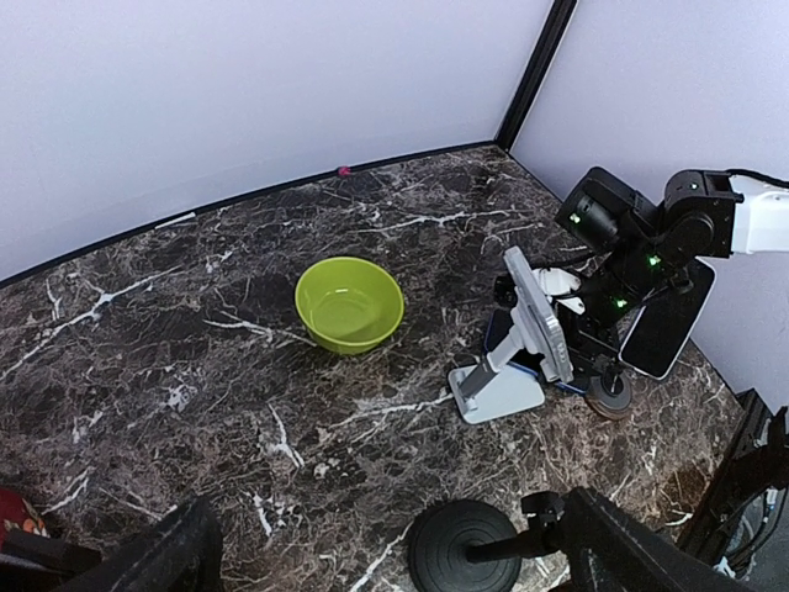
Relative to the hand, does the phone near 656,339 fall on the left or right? From what I can see, right.
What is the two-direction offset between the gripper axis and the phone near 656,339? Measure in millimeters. The in-plane displacement from the gripper axis to the phone near 656,339 amounts to 309 millimeters to the right and 126 millimeters down.
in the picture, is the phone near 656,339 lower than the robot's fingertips No.
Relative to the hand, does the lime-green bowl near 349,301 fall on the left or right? From what I can see, left.
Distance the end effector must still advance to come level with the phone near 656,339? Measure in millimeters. 302 millimeters from the fingertips.
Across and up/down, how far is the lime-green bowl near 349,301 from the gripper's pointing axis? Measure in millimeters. It's 45 millimeters to the left and 112 millimeters down in the gripper's frame.
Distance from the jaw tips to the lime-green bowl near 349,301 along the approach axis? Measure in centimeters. Close to 37.6 centimeters.
